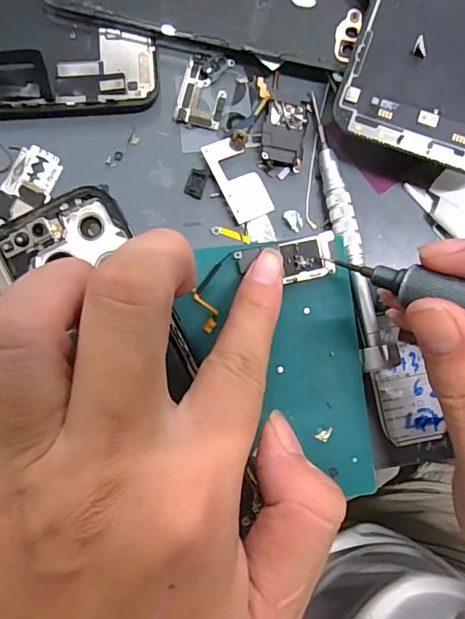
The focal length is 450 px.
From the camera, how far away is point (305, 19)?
0.686 ft

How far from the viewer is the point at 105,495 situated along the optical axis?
0.357ft

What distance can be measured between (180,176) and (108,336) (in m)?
0.121

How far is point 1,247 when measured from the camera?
0.172m

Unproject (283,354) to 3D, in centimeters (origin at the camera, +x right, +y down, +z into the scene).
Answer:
(2.1, 1.9, 18.4)

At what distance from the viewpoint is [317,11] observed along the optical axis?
0.210 meters

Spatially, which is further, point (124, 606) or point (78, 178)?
point (78, 178)

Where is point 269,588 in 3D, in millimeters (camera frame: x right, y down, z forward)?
(10, 77, 125)

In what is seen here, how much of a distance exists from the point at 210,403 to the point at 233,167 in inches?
4.57

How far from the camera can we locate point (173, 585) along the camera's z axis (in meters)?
0.109

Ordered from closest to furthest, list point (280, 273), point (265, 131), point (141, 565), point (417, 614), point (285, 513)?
point (141, 565), point (285, 513), point (280, 273), point (265, 131), point (417, 614)

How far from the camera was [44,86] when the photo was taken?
0.634 ft

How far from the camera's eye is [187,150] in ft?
0.681

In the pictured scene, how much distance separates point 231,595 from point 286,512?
0.025 metres

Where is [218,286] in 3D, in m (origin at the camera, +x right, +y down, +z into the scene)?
(-0.006, -0.009, 0.185)

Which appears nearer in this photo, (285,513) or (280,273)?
(285,513)

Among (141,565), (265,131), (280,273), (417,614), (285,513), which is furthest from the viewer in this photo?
(417,614)

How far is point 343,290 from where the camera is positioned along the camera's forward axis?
0.188 metres

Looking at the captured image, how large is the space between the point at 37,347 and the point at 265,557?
0.282 feet

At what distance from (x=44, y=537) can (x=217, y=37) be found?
206 mm

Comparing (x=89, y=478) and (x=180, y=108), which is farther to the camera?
(x=180, y=108)

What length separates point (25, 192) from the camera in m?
0.198
